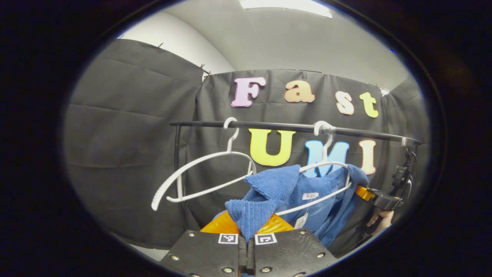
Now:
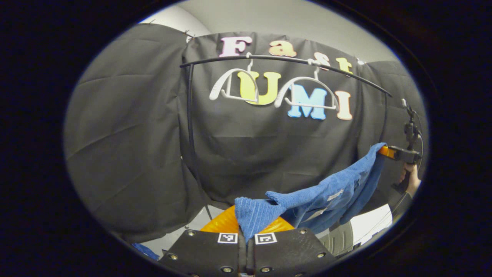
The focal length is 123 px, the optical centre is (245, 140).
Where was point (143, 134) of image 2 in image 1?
[149, 175]
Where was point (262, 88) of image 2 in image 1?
[274, 146]
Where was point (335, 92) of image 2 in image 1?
[359, 143]
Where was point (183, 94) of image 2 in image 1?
[194, 143]
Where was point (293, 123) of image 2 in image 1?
hidden
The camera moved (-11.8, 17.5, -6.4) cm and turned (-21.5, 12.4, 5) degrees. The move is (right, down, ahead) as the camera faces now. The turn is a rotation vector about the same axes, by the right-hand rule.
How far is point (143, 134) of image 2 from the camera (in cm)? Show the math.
Same point in image 1: (149, 175)
Lens distortion: too large to triangulate
Estimated depth ≈ 63.9 cm
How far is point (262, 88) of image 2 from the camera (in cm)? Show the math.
Same point in image 1: (274, 146)
Lens distortion: too large to triangulate
Estimated depth ≈ 86.6 cm
